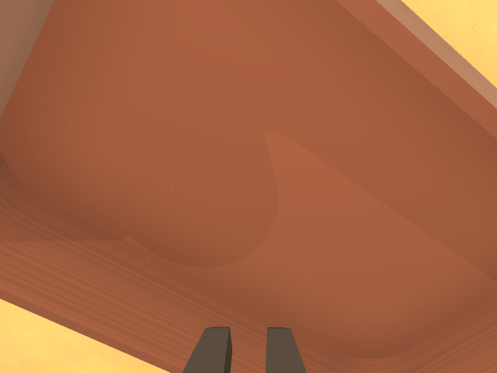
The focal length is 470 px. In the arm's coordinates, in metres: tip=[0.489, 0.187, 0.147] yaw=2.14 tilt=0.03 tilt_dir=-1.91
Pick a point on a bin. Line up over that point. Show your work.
Bin: at (265, 187)
Spot straight below the gripper: (266, 162)
Offset right in the picture ≈ -0.001 m
Offset up in the picture ≈ -0.014 m
Picture right, in the arm's axes = (cos(yaw), sin(yaw)) = (cos(2.14), sin(2.14)) = (-0.539, 0.842)
Picture up, in the arm's axes = (-sin(yaw), cos(yaw)) = (-0.842, -0.539)
Move = offset right · picture right + offset up · picture up = -0.001 · (-0.539, 0.842) + (-0.014) · (-0.842, -0.539) = (0.012, 0.007) m
Target = tip + move = (0.489, 0.187) + (0.012, 0.007) = (0.501, 0.194) m
Distance to move = √(0.012² + 0.007²) = 0.014 m
Lined up before the move (within 0.02 m)? 0.014 < 0.02, so yes
